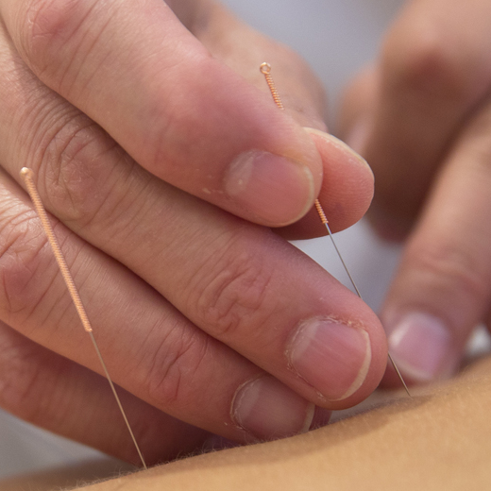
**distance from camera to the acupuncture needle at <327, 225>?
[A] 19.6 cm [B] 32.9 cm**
[A] 19.6 cm

